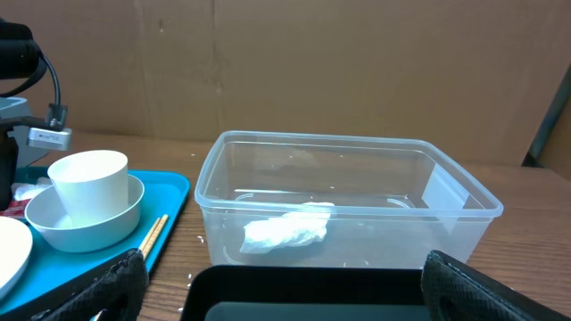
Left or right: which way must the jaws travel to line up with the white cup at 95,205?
Left, I think.
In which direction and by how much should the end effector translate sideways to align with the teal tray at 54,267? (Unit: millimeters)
Maybe 244 mm to the left.
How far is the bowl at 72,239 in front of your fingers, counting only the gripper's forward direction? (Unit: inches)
6.9 in more.
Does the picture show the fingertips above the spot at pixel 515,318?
Yes.
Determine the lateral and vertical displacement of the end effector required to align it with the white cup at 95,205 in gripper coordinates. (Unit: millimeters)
Shift 214 mm to the left and 112 mm down.
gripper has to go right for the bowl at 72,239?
no
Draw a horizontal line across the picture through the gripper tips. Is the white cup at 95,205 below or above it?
In the picture, the white cup at 95,205 is above the gripper tips.
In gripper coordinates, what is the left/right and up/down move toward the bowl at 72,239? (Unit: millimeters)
The alignment correction needed for the bowl at 72,239 in the tool frame is 230 mm to the left and 138 mm down.
